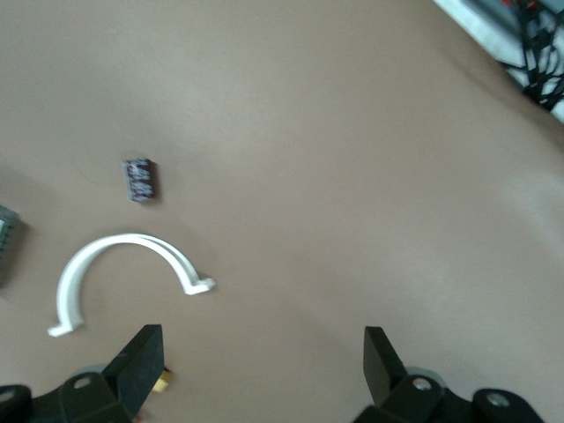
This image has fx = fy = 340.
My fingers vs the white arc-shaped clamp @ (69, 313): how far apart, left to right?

Approximately 0.25 m left.

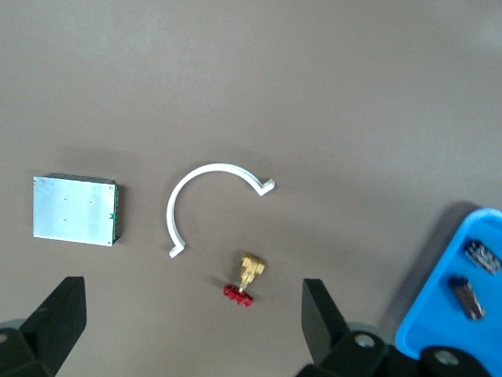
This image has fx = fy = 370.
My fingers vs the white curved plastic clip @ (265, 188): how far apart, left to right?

Approximately 0.08 m right.

